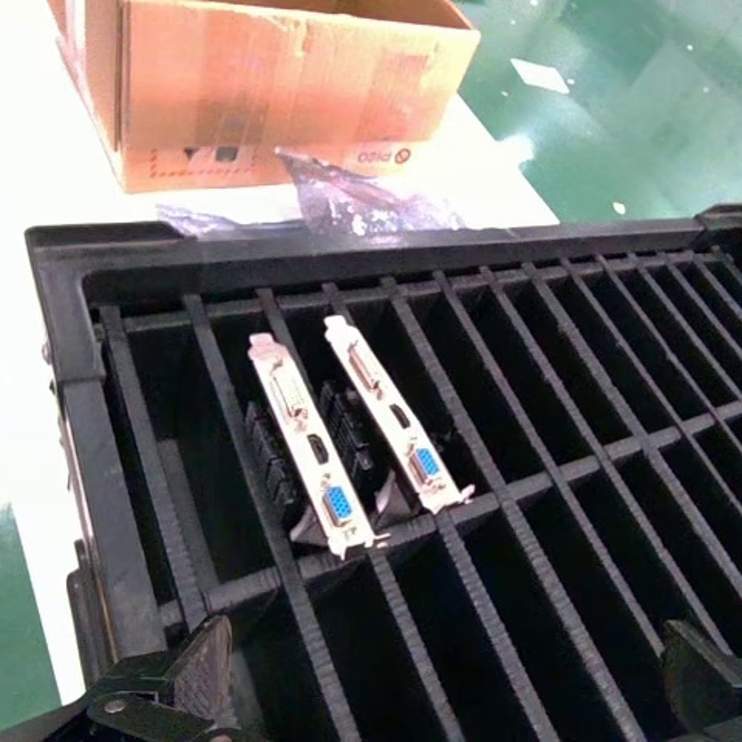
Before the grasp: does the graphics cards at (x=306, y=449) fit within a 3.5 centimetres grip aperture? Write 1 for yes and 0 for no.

1

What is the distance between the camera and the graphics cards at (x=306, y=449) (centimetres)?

25 centimetres.

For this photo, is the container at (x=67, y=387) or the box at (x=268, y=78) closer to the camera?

The container.

